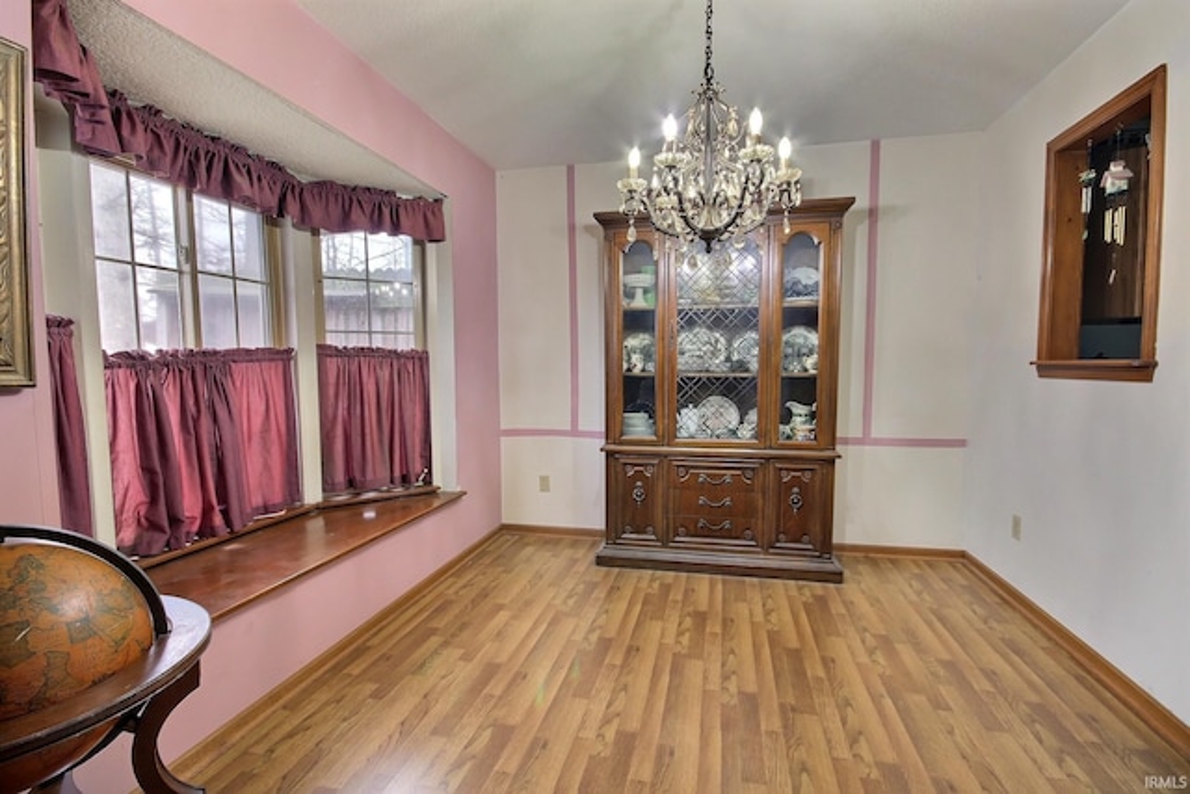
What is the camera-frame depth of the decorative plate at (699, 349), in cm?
335.0
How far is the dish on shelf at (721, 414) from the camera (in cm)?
336.9
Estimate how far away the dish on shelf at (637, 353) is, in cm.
344.5
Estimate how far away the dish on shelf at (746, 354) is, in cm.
330.3
